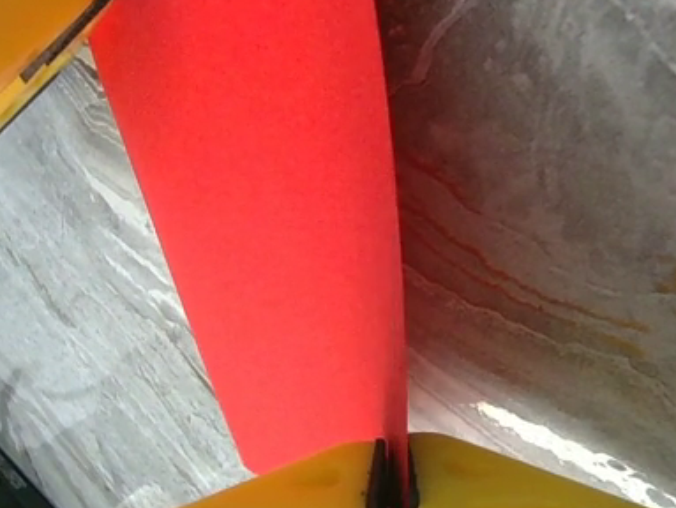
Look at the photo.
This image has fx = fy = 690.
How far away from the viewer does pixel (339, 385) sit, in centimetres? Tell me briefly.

The distance between the lens and pixel (339, 385) is 13.2 centimetres.

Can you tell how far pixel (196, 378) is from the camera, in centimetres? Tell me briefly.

The range from the camera to pixel (196, 378) is 18.6 centimetres.

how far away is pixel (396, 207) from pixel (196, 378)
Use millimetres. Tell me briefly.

Measured point to point, pixel (196, 378) and pixel (396, 207) are 104 millimetres apart.

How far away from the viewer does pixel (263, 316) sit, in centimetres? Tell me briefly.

Along the camera's viewing axis, pixel (263, 316) is 14.2 centimetres out.

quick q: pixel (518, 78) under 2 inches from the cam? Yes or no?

no

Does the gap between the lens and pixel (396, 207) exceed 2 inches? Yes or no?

yes

